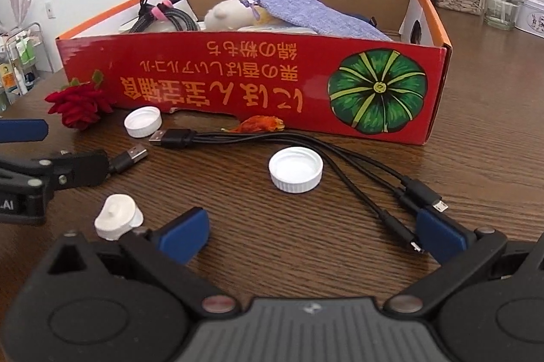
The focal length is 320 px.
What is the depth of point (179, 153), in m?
0.202
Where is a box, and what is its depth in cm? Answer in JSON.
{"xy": [316, 82], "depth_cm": 19.2}
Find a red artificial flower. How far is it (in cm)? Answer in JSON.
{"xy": [78, 103], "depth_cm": 20.1}
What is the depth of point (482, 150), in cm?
20.5
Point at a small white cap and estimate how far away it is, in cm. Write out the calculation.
Location: (295, 169)
Opposite edges: (269, 170), (322, 170)
Size in the image = 322 - 269 = 53 px
True size ~ 2.9 cm
Distance from the camera = focal length * true size / size in the image = 320 * 2.9 / 53 = 17.5 cm
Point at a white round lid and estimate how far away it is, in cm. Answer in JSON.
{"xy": [145, 120], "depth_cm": 21.8}
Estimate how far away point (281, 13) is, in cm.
24.9
